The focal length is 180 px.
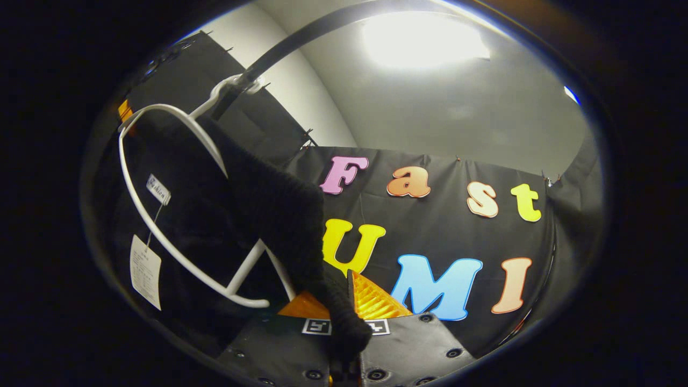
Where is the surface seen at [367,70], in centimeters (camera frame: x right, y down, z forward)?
(24.8, -159.4, 139.8)

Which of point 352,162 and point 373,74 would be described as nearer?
point 352,162

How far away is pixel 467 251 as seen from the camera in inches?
20.13

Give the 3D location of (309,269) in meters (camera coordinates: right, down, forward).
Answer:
(-0.023, 0.053, 0.101)

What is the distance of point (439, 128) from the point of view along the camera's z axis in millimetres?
1815

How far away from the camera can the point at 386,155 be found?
104.2 centimetres

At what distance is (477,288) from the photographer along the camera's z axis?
0.39m

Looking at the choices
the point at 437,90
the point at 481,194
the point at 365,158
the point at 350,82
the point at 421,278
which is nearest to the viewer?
the point at 421,278

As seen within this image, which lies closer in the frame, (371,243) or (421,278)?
(421,278)

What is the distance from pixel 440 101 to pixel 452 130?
511 millimetres

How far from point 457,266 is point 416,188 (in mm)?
473

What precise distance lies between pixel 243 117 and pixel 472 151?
266.1cm

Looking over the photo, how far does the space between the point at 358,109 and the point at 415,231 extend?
2.08m

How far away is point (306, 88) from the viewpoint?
157.3 cm

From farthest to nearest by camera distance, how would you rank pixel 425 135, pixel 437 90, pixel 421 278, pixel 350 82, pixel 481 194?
1. pixel 425 135
2. pixel 350 82
3. pixel 437 90
4. pixel 481 194
5. pixel 421 278

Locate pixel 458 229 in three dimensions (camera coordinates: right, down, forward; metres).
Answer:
(0.464, 0.148, 0.593)

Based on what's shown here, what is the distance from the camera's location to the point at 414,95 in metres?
1.52

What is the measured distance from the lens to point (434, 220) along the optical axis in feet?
2.18

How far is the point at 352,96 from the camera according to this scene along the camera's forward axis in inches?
73.85

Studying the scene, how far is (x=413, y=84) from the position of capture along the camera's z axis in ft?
4.52

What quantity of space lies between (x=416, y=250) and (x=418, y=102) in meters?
1.88

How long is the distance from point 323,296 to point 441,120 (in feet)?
7.53

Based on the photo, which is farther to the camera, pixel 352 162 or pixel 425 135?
pixel 425 135
